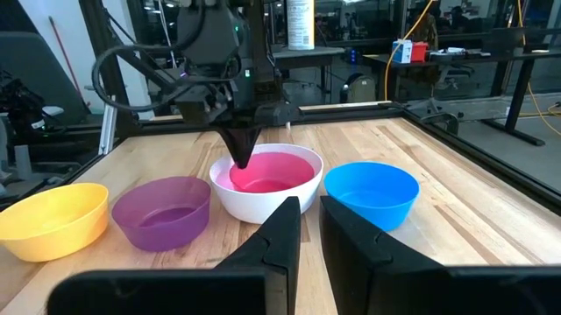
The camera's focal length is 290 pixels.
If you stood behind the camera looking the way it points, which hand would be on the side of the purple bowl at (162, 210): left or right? left
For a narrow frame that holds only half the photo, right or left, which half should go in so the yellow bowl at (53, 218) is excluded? right
